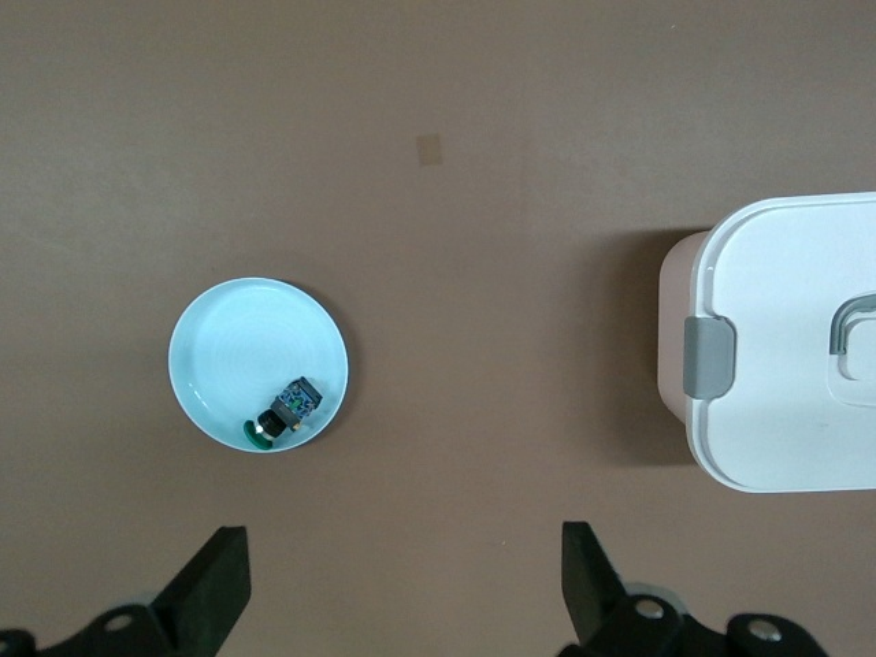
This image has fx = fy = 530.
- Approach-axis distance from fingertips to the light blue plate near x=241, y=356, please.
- about 39.6 centimeters
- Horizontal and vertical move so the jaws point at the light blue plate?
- 20.3 centimeters left, 0.4 centimeters up
